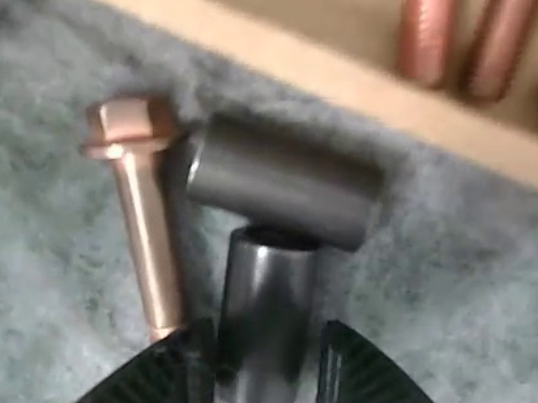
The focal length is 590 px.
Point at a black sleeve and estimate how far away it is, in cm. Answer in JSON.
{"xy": [267, 311], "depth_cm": 10.9}
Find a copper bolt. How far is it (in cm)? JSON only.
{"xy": [146, 221], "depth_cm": 11.2}
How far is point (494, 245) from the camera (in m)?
0.118
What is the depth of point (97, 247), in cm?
12.1
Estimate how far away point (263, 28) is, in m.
0.074
